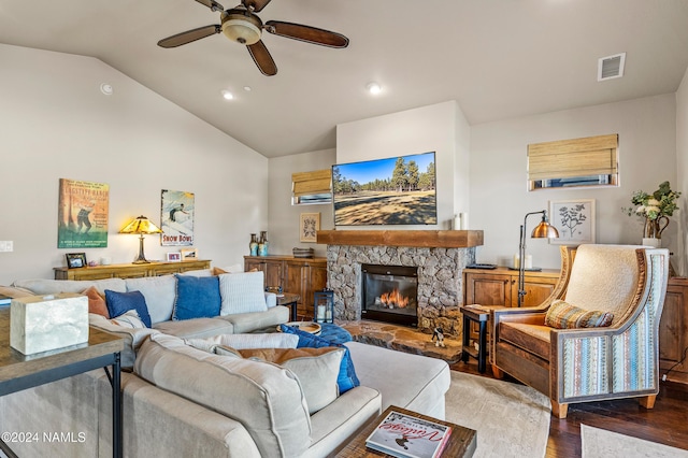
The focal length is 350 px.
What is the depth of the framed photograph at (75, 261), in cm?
420.5
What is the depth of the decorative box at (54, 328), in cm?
117.9
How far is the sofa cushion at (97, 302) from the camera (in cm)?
264.9
